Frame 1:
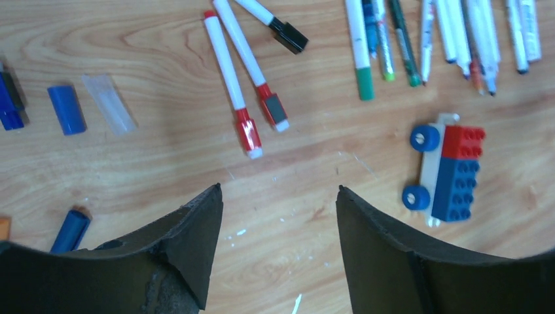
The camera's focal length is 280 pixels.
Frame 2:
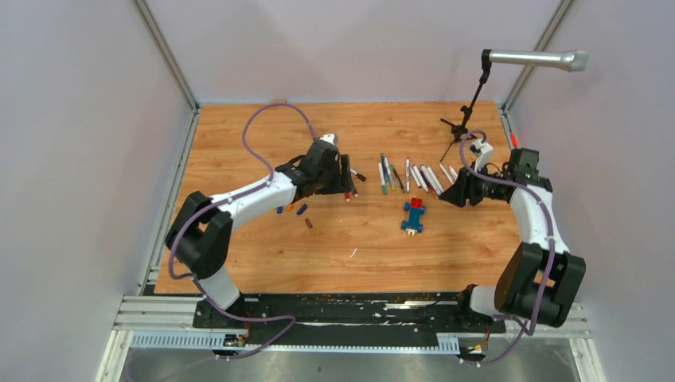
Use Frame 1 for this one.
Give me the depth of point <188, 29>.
20.0 cm

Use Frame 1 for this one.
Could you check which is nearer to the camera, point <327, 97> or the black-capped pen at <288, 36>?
The black-capped pen at <288, 36>

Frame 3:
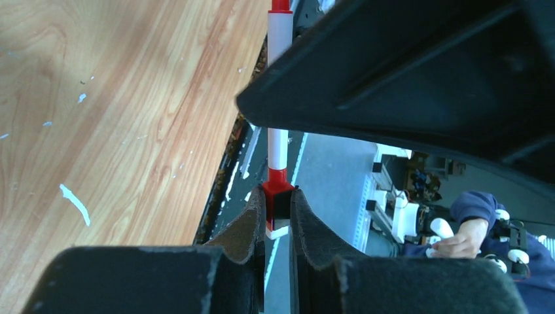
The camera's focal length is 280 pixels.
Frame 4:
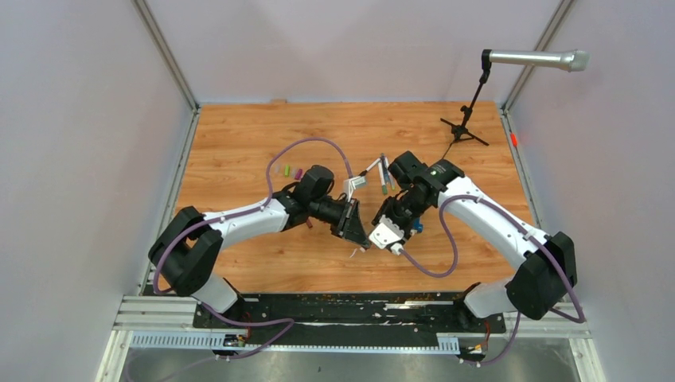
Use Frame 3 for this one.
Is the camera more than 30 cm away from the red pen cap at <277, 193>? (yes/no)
No

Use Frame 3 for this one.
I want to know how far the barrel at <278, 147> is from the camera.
13.0 cm

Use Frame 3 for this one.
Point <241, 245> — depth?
7.6 cm

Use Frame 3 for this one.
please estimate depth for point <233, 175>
31.7 cm

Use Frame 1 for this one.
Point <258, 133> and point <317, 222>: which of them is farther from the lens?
Point <317, 222>

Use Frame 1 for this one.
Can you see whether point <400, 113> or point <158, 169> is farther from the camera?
Point <400, 113>

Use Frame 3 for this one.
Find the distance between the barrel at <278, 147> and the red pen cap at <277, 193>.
2.1 cm

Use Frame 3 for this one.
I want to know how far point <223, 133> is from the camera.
29.9 cm

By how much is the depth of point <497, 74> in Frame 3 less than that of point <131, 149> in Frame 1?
12.4 cm

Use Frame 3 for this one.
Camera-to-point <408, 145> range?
9.0 cm

